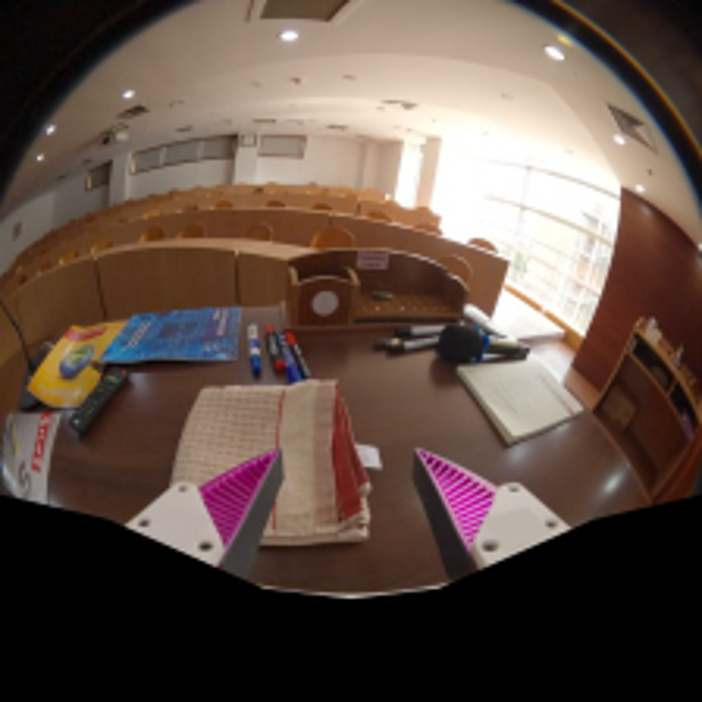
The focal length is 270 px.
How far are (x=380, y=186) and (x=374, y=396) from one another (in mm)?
7290

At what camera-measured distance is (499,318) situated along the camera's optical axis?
10.139 ft

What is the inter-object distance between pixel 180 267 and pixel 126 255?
0.668 m

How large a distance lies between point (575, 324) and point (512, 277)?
1492 millimetres

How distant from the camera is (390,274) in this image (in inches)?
24.45

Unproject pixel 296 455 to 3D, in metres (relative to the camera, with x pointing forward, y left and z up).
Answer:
(0.270, 0.058, -0.111)

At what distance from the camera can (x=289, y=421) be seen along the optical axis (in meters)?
0.291

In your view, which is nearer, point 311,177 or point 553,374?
point 553,374

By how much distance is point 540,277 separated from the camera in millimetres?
3650

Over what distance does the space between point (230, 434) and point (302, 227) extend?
2.759m

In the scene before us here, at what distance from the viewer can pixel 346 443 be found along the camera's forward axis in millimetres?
269

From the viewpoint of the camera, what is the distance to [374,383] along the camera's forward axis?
1.387 feet

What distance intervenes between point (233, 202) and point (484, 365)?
4.222 m

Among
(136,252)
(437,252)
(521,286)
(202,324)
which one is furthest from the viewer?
(521,286)

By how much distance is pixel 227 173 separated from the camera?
5.247m

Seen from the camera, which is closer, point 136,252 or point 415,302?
point 415,302

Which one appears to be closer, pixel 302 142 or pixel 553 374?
pixel 553 374

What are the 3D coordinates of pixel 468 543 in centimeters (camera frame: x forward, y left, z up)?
(6.2, -3.6, -6.0)

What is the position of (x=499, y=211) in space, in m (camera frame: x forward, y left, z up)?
(4.054, -2.753, 2.565)

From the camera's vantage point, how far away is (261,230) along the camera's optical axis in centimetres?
220.8

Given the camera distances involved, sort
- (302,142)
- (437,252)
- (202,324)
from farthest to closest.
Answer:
(302,142)
(437,252)
(202,324)

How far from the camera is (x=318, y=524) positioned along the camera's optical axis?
21.3 centimetres

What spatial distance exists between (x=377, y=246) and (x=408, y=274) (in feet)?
7.012
